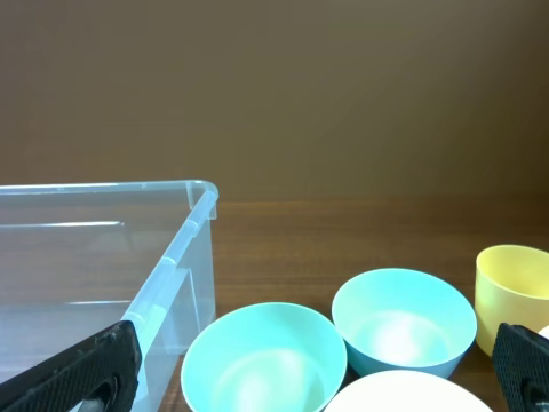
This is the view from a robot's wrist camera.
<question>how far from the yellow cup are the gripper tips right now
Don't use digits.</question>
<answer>Thirty-one centimetres</answer>
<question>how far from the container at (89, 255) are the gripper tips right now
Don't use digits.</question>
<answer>Thirty-six centimetres</answer>
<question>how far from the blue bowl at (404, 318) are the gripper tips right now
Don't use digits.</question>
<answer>Twenty-nine centimetres</answer>
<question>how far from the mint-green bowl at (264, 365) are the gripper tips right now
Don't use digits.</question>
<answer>Twenty-five centimetres</answer>
